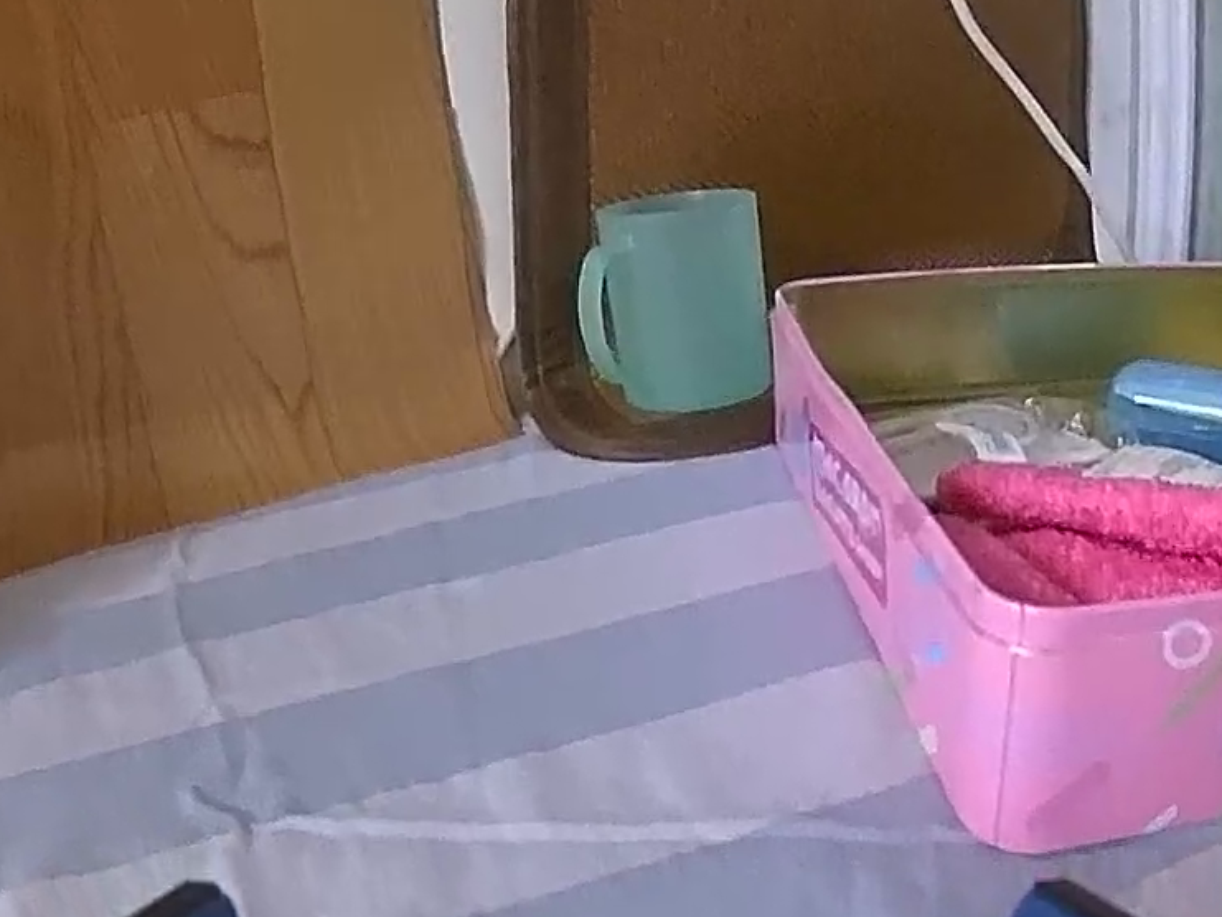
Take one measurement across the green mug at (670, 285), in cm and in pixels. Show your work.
Real span ~ 11.0 cm
Edge pixels: (662, 195), (682, 413)
Span in pixels = sqrt((682 - 662)**2 + (413 - 195)**2) = 219 px
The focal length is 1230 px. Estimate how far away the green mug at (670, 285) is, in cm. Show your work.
Depth = focal length * real span / span in pixels = 1230 * 11.0 / 219 = 61.8 cm
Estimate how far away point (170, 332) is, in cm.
57.9
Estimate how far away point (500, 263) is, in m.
0.638
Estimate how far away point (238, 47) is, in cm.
53.2
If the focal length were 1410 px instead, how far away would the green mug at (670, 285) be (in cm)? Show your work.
Depth = focal length * real span / span in pixels = 1410 * 11.0 / 219 = 70.8 cm
